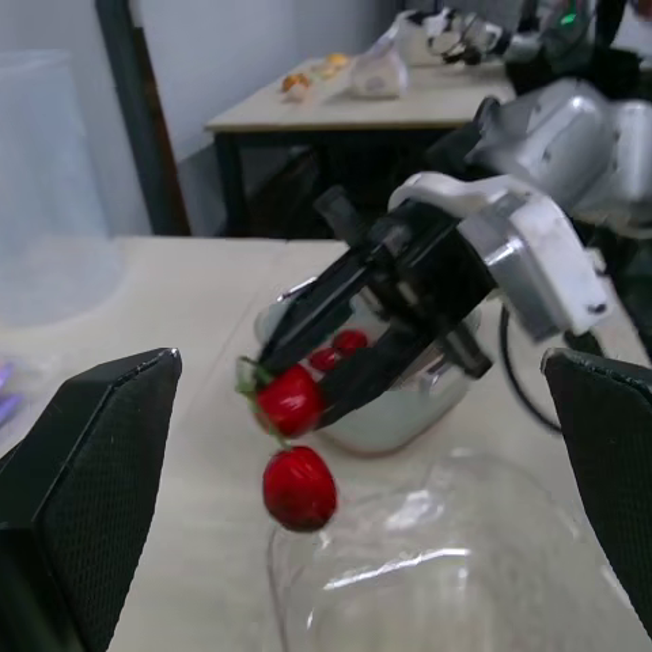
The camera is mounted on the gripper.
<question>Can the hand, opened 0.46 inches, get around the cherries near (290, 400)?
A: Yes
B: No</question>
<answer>B</answer>
